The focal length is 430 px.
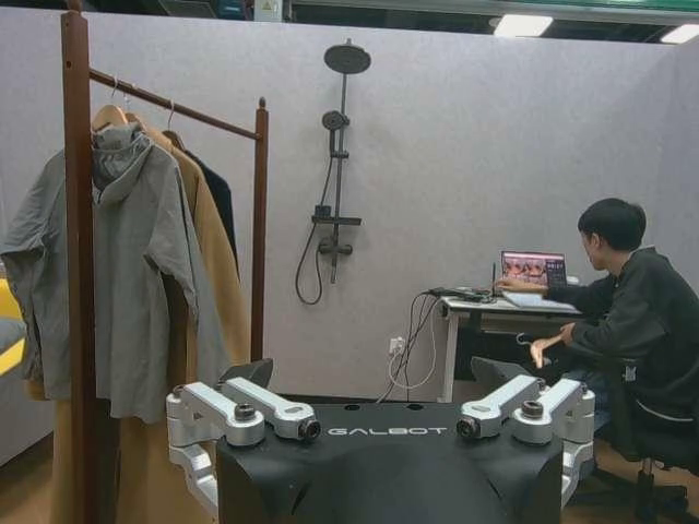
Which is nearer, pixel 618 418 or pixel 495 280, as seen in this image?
pixel 618 418

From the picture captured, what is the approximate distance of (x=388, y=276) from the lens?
2.468 metres

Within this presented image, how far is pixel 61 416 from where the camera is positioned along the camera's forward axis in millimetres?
1074

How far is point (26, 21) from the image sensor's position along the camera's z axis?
230.1 cm

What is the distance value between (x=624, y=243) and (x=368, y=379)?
1511 mm

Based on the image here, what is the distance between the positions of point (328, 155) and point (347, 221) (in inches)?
15.75

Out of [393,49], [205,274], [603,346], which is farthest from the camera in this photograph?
[393,49]

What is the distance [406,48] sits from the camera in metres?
2.343

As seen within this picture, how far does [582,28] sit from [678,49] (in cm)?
327.4

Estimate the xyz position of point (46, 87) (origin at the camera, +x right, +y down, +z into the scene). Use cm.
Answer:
(-172.6, -101.6, 241.5)

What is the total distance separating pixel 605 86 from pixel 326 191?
164.7 cm

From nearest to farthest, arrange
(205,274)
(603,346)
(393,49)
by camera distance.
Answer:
(205,274) → (603,346) → (393,49)

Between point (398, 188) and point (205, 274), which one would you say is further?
point (398, 188)

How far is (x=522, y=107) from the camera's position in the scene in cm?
236.8

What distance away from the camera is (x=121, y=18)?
233.5 cm

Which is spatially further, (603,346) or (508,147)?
(508,147)

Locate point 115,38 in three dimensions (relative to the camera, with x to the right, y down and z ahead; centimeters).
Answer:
(-130.0, -126.0, 235.0)

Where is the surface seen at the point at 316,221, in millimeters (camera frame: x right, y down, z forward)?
(-188, -248, 2312)

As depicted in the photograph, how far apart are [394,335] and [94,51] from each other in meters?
2.275

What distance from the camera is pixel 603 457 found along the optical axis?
201.7 centimetres

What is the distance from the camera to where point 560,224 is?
2430mm

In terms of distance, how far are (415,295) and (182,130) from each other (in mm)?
1598

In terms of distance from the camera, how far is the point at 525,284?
2.238m
